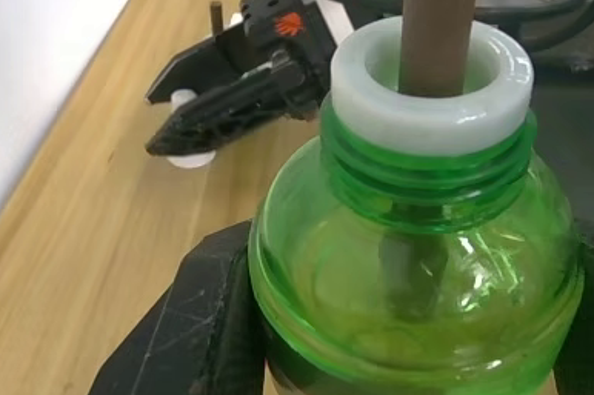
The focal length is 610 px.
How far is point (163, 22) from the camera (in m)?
0.479
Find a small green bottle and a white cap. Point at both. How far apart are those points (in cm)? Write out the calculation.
Small green bottle: pixel (416, 269), depth ~ 6.7 cm
White cap: pixel (467, 123), depth ~ 5.9 cm
Offset across the image ~ 1.6 cm
Depth offset = 6.7 - 5.9 = 0.8 cm
Distance = sqrt(offset across the image**2 + depth offset**2) = sqrt(1.6**2 + 0.8**2) = 1.8 cm
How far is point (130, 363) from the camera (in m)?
0.062
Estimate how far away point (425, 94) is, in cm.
6.6
